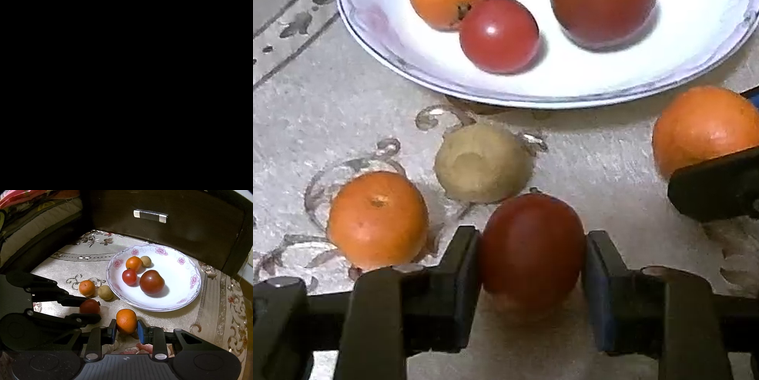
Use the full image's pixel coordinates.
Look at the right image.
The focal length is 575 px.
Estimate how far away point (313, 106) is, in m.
0.218
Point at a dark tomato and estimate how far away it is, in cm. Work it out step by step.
Position in the image: (530, 253)
Edge pixels: (509, 309), (554, 197)
Span in pixels = sqrt((554 - 509)^2 + (309 - 197)^2) = 121 px
Real span: about 3.1 cm
Distance = focal length * real span / span in pixels = 575 * 3.1 / 121 = 14.7 cm
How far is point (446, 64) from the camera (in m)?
0.212
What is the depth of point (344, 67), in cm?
23.3
